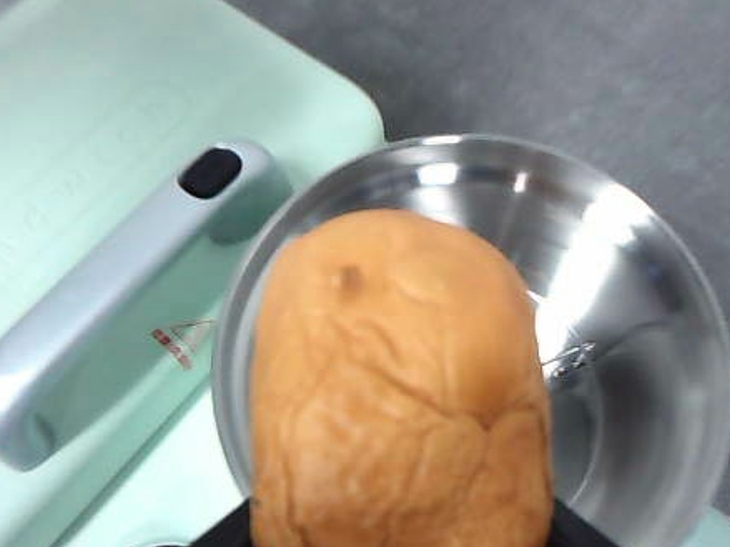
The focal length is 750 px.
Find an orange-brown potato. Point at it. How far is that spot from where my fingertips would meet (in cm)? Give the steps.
Where the fingertips would meet: pixel (401, 519), depth: about 12.3 cm
Orange-brown potato: pixel (403, 491), depth: about 9.6 cm
Ahead = object depth - fingertip depth = 9.6 - 12.3 = -2.7 cm
Right of the fingertips: about 0.0 cm
Down from the fingertips: about -1.0 cm
Distance = sqrt(ahead^2 + right^2 + down^2) = sqrt((-2.7)^2 + 0.0^2 + (-1.0)^2) = 2.9 cm
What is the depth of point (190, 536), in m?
0.286
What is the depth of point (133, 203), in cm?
29.7
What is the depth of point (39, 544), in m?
0.273
